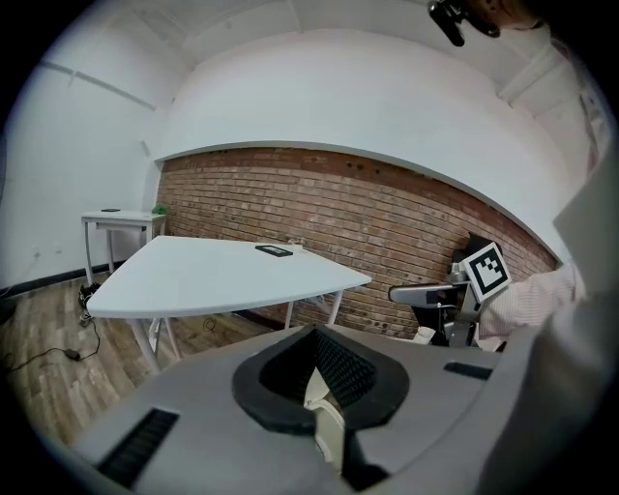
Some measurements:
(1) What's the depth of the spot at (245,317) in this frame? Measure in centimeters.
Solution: 118.3 cm or so.
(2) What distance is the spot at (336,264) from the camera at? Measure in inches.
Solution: The depth is 27.6 in.
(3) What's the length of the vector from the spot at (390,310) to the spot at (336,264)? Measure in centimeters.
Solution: Approximately 63.5 cm.
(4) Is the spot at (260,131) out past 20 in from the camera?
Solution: yes
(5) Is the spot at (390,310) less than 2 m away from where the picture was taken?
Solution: yes
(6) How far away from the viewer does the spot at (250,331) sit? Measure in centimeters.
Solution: 105.1 cm, roughly.
